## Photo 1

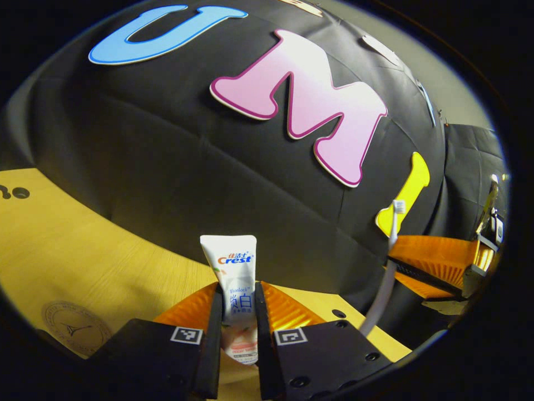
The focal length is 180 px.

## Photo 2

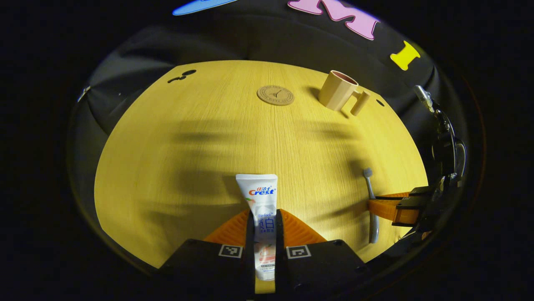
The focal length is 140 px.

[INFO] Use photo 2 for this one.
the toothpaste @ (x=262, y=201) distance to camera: 11.7 cm
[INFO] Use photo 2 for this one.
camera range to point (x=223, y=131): 21.5 cm
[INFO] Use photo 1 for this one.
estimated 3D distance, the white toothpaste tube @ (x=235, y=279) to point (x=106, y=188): 32.4 cm
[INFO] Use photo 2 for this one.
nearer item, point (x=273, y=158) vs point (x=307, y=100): point (x=273, y=158)
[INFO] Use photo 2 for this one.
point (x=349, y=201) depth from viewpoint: 17.8 cm
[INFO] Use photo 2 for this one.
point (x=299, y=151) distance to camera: 21.7 cm
